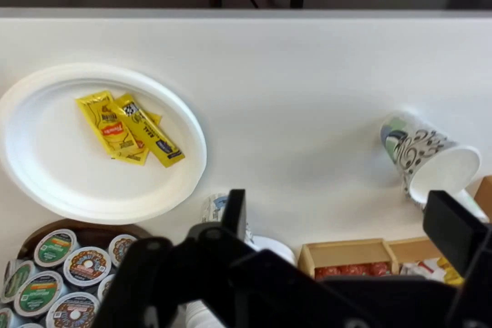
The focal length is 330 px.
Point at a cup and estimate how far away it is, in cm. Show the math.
Position in the image: (436, 162)
Edges: (405, 192), (438, 131)
Apparent size = sqrt((438 - 405)**2 + (192 - 131)**2) = 69 px
True size ~ 8.1 cm
Depth = focal length * true size / apparent size = 330 * 8.1 / 69 = 38.7 cm
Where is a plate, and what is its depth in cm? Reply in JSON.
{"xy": [98, 189], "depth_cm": 43.8}
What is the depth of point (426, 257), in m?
0.630
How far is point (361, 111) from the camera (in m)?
0.447
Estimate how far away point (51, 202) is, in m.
0.416
